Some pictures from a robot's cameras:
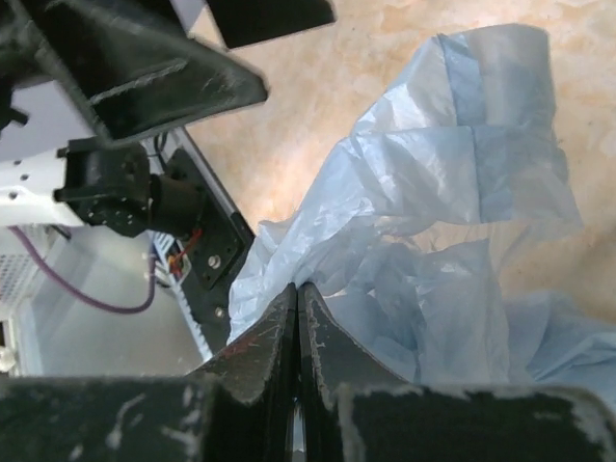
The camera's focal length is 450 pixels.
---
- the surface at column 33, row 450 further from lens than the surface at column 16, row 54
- nope
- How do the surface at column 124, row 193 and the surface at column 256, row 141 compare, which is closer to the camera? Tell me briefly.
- The surface at column 124, row 193 is the nearer one.
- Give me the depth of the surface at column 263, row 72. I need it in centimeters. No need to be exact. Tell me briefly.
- Approximately 51 centimetres.
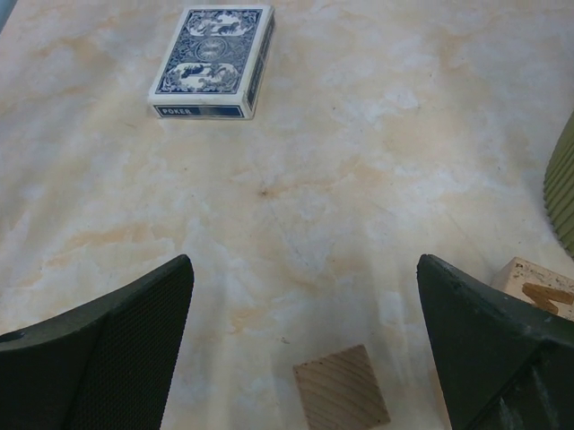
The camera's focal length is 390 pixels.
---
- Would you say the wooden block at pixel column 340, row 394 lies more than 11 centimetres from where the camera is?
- yep
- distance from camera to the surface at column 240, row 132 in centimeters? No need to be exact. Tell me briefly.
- Around 25 centimetres.
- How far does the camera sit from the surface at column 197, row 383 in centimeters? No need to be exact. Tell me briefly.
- 18 centimetres, roughly.
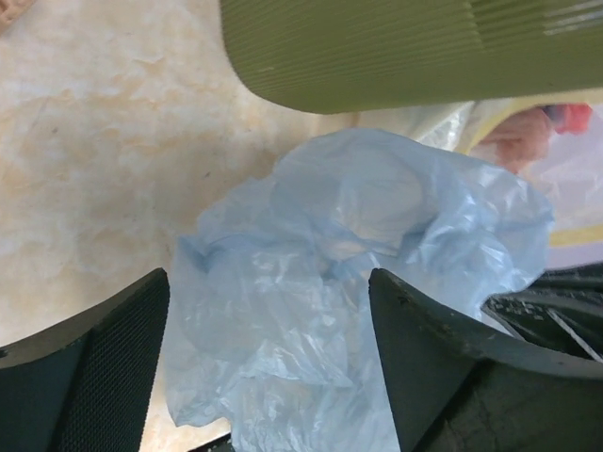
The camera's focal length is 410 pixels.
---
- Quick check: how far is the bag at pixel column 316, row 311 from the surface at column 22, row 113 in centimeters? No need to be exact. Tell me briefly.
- My estimate is 21 centimetres.
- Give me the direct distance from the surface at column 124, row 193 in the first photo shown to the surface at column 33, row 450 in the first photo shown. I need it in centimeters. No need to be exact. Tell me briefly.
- Just about 42 centimetres.
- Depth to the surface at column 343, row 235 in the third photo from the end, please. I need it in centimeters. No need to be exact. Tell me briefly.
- Its depth is about 15 centimetres.
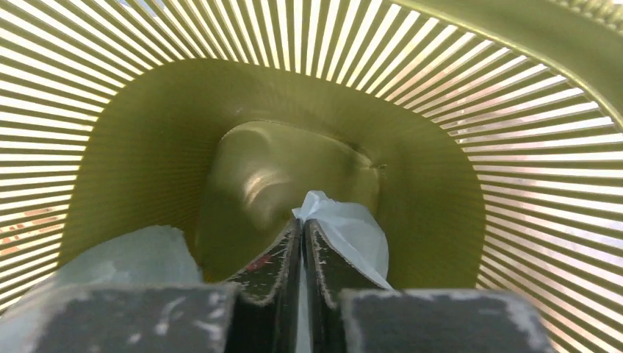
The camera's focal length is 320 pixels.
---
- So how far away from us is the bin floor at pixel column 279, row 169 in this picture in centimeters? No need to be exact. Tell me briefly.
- Somewhere near 27 centimetres.
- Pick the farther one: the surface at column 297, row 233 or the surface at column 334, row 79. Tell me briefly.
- The more distant is the surface at column 334, row 79.
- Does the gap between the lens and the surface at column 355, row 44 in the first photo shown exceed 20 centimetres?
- yep
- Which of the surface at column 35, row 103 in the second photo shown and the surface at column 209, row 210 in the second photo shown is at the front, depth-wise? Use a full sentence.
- The surface at column 209, row 210 in the second photo shown is nearer.
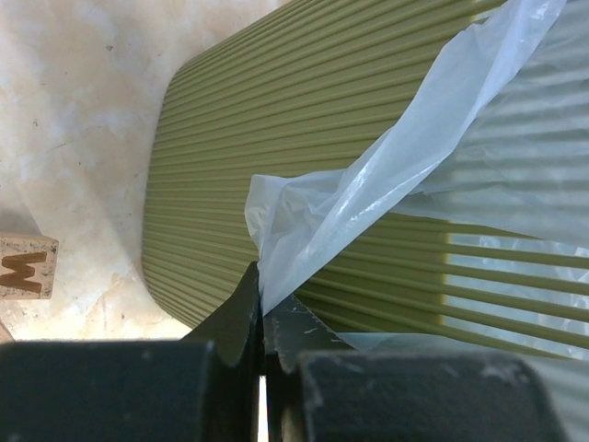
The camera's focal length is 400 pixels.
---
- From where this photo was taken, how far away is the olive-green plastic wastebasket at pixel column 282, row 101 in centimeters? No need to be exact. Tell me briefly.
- Roughly 17 centimetres.
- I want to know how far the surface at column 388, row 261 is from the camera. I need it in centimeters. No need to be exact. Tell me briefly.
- It's roughly 12 centimetres from the lens.
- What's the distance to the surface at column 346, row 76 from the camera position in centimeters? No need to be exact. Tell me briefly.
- Somewhere near 14 centimetres.
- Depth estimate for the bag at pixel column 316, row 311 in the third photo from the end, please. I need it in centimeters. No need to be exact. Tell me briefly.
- Its depth is about 18 centimetres.
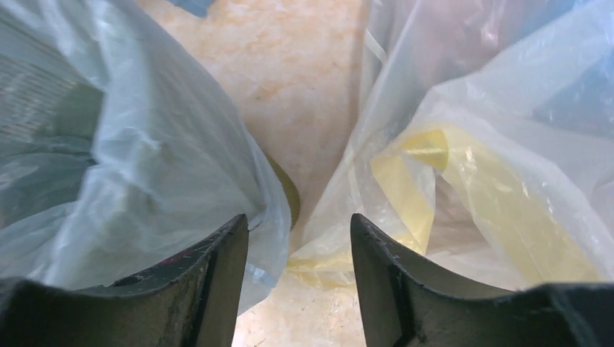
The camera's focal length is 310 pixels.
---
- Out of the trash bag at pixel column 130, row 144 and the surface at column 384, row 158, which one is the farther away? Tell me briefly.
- It's the surface at column 384, row 158.
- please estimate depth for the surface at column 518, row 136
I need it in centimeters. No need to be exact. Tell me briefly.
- 14 centimetres from the camera.
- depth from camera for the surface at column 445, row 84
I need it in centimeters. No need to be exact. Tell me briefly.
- The surface at column 445, row 84 sits about 20 centimetres away.
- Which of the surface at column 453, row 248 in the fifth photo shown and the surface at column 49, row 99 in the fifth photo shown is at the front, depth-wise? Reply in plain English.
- The surface at column 453, row 248 in the fifth photo shown, it seems.
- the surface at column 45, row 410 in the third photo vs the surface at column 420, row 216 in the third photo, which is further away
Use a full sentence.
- The surface at column 420, row 216 in the third photo is more distant.
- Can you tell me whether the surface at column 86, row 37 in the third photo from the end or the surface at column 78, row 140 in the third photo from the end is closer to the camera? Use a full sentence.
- That would be the surface at column 86, row 37 in the third photo from the end.
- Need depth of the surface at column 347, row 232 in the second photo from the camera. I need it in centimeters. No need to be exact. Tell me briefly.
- It's about 20 centimetres away.
